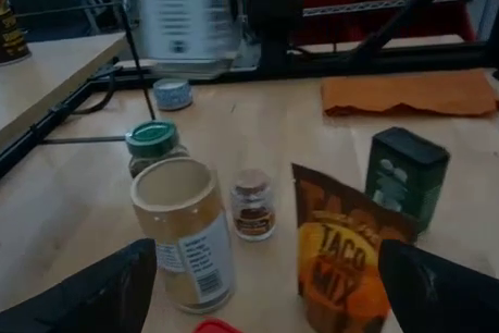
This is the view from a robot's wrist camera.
**Tell me how wide the small brown jar near (254, 202) is. Report lengths in centimeters. No need to be exact. Tell me briefly.**
To fit around the small brown jar near (254, 202), the fingers should spread 4 centimeters.

**How far from the camera would you say the small brown jar near (254, 202) is? Report lengths in centimeters. No need to be exact. Tell me briefly.**
The estimated depth of the small brown jar near (254, 202) from the camera is 32 centimeters.

**The length of the small brown jar near (254, 202) is what? Report lengths in centimeters. No need to be exact. Tell me briefly.**
The longest visible dimension of the small brown jar near (254, 202) is 7 centimeters.

